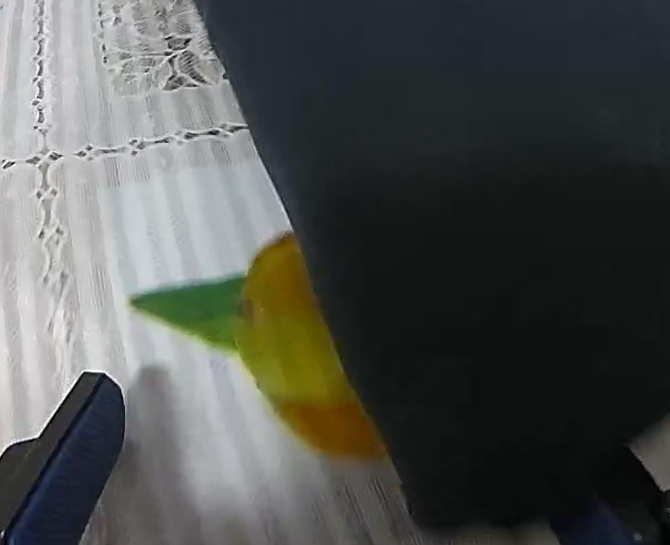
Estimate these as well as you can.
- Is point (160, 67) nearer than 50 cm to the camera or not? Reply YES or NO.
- YES
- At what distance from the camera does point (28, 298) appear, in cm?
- 14.3 cm
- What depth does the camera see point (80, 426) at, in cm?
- 9.8 cm
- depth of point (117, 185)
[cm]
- 16.6 cm
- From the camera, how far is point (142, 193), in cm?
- 16.6 cm
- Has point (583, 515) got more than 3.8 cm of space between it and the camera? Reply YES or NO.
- YES
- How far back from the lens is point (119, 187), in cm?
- 16.6 cm
